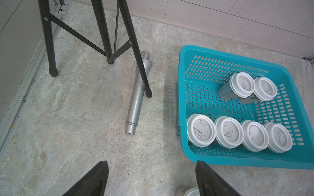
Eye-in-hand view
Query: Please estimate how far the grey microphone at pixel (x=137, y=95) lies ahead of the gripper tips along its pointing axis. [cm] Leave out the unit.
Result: 21.1
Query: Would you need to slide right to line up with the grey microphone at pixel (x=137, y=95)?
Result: no
